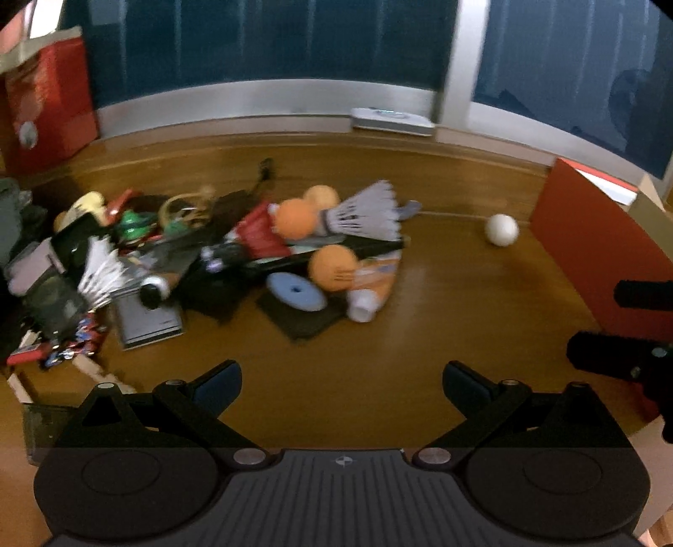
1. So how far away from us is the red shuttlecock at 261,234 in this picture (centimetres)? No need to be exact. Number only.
28
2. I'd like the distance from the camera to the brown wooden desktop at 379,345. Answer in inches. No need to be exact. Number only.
10
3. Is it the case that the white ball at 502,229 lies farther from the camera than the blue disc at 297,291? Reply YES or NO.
YES
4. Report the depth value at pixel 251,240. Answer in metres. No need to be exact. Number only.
0.28
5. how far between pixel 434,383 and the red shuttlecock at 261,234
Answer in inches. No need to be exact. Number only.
8
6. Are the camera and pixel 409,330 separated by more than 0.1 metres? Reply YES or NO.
YES
